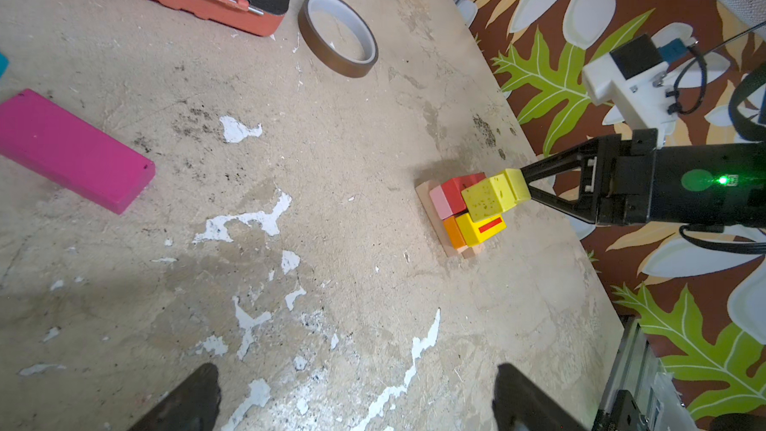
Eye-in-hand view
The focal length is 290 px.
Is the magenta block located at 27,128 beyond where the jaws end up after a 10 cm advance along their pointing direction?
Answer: Nope
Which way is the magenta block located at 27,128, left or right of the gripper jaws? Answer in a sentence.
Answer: In the photo, the magenta block located at 27,128 is found to the left of the gripper.
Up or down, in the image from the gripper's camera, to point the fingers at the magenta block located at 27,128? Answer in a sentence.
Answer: In the gripper's camera frame, the direction toward the magenta block located at 27,128 is up.
